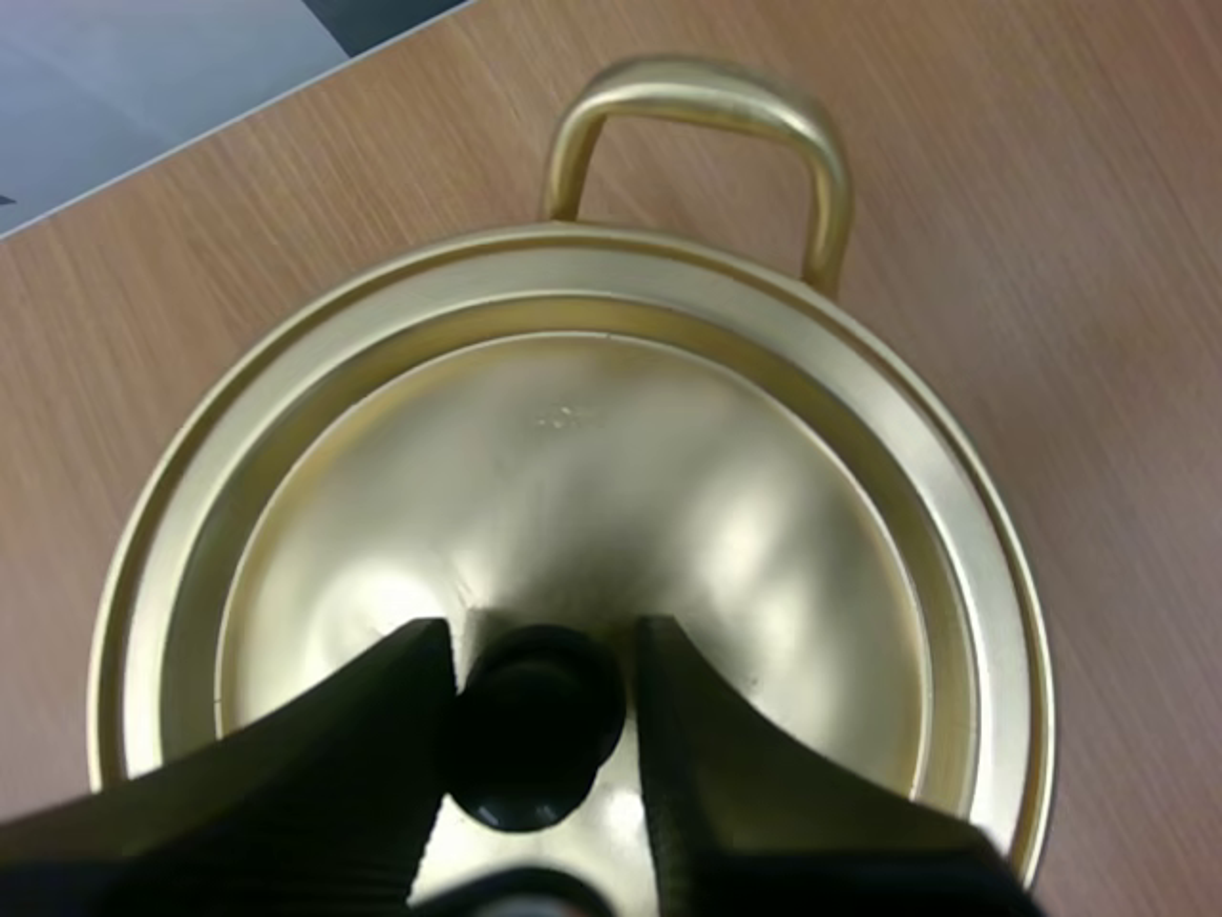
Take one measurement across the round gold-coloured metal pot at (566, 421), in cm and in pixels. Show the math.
Real size ≈ 14.6 cm
Edges: (202, 403), (992, 484)
Size in pixels = √((992 − 202)² + (484 − 403)²) = 794 px
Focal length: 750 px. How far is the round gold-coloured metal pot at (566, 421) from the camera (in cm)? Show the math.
Distance = focal length × real size / size in pixels = 750 × 14.6 / 794 = 13.8 cm
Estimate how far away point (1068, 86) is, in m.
0.206
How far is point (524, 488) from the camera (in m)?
0.147
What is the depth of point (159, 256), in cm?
21.4
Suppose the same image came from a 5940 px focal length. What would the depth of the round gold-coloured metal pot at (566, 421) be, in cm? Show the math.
Distance = focal length × real size / size in pixels = 5940 × 14.6 / 794 = 109.2 cm
